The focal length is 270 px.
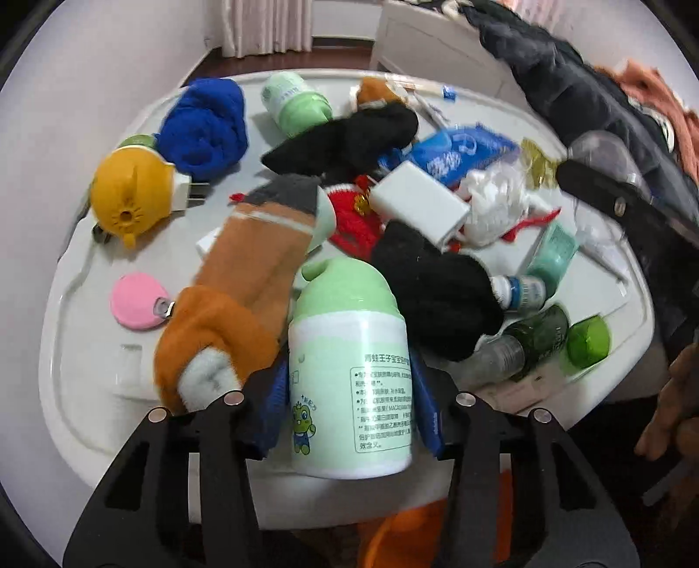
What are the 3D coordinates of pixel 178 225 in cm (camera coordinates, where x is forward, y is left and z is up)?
(15.0, 11.5, 3.9)

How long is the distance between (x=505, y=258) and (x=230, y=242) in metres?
0.179

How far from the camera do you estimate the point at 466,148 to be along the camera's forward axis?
6.88 inches

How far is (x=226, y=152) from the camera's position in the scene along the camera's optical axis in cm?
16.3

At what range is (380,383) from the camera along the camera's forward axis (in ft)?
0.263

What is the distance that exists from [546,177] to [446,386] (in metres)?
0.309

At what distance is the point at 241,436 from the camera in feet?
0.202

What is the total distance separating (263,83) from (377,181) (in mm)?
239

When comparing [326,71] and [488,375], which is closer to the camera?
[488,375]

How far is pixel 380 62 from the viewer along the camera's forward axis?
38.55 inches

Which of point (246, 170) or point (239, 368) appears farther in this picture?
point (246, 170)

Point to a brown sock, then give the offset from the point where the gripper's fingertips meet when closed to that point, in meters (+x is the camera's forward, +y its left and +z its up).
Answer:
(245,279), offset (-0.032, 0.041, 0.036)

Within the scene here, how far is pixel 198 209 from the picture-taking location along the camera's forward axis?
15.8 centimetres

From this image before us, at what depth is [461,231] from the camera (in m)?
0.166

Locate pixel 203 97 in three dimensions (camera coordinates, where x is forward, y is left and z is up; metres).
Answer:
(0.138, 0.107, 0.135)

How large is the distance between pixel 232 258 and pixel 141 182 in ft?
0.305

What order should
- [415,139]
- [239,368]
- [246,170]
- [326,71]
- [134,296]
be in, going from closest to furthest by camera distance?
[239,368], [134,296], [246,170], [415,139], [326,71]

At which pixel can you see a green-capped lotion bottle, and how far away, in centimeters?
[349,372], 8.0 centimeters

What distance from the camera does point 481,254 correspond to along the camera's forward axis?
0.172m
